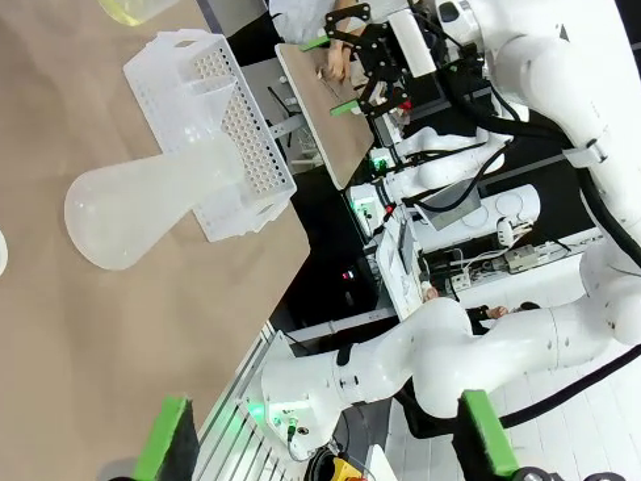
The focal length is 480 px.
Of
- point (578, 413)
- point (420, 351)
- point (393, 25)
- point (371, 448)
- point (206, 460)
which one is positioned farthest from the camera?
point (578, 413)

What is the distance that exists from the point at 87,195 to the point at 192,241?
18.2cm

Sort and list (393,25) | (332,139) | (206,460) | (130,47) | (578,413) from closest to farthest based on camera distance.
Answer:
(393,25) < (130,47) < (206,460) < (332,139) < (578,413)

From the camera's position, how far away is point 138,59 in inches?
21.58

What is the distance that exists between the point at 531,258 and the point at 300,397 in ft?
13.77

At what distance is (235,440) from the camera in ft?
2.43

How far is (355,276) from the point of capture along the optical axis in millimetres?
2845

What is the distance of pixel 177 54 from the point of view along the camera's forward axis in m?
0.64

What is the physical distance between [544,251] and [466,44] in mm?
4358

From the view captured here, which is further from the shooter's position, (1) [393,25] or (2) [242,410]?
(2) [242,410]

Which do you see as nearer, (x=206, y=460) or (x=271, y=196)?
(x=206, y=460)

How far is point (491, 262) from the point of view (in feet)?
15.34

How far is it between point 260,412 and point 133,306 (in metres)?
0.43

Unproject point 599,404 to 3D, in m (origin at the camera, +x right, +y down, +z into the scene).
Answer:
(1.772, 1.010, 2.532)

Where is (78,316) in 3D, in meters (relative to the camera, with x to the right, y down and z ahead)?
(-0.217, 0.065, 0.386)

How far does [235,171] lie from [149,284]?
18.0 centimetres

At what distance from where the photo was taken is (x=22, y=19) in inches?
16.02

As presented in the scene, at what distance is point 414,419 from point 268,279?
78.59 inches

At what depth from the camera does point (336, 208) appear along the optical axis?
1867 mm

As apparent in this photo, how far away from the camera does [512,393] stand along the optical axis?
118.89 inches

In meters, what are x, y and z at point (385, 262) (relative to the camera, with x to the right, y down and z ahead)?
(0.261, 0.086, 1.904)

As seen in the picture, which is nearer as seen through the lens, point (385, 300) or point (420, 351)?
point (420, 351)

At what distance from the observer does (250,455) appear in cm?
75.8
